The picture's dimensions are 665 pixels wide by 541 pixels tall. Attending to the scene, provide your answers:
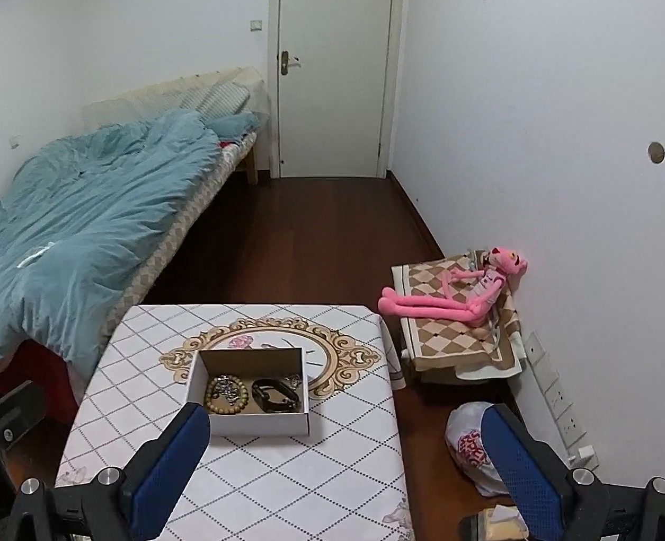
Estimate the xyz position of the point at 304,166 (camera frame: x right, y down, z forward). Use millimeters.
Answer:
(-231, -856, 2583)

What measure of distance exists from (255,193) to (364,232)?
951 mm

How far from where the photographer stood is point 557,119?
0.66m

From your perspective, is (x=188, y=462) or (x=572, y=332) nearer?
(x=188, y=462)

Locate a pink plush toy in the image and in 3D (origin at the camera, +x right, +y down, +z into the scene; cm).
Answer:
[453, 297], at (41.9, 8.6, 107.6)

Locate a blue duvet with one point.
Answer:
(56, 238)

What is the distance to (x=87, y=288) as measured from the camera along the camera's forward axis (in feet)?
1.80

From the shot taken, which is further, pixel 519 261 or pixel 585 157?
pixel 519 261

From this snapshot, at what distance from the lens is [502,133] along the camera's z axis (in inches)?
37.59

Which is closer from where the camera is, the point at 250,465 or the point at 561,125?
the point at 250,465

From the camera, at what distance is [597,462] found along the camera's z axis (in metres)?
0.47

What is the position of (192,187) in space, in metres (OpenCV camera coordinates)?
(-0.523, -0.322, 1.121)

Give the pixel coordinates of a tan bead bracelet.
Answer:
[227, 396]

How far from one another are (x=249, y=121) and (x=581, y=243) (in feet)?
6.58

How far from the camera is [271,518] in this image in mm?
337

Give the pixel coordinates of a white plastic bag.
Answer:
(475, 445)

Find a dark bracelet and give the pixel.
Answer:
(273, 396)

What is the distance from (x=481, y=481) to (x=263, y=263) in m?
1.34

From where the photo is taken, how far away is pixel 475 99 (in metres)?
1.11

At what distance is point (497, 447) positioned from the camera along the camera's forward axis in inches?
3.40

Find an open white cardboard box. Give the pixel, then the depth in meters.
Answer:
[257,422], 0.411 meters

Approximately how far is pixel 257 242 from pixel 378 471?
152.5cm

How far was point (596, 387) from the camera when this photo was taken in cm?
53.2
